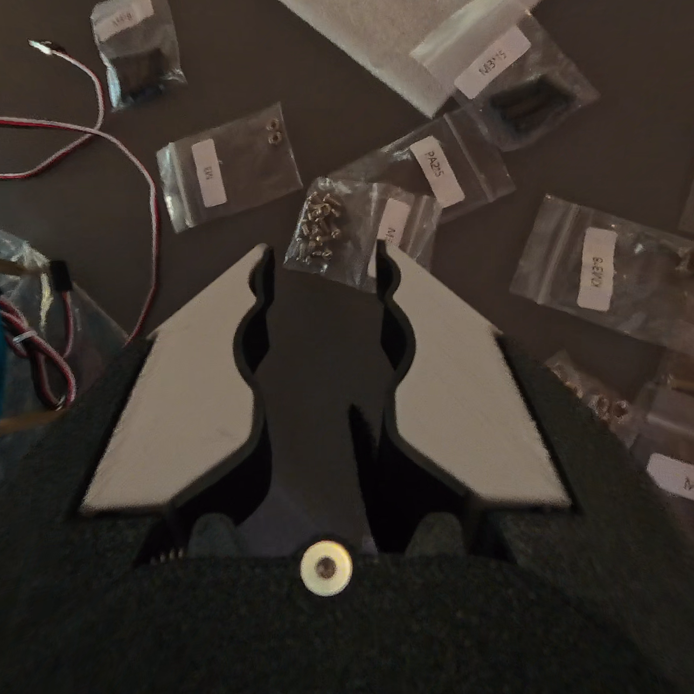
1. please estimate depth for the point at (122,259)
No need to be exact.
19 cm
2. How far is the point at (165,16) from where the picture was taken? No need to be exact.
18 cm
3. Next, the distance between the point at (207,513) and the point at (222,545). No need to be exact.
1 cm
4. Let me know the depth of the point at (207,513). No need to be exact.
7 cm
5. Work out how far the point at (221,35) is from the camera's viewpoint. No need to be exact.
18 cm
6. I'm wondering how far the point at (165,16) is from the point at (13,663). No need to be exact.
24 cm
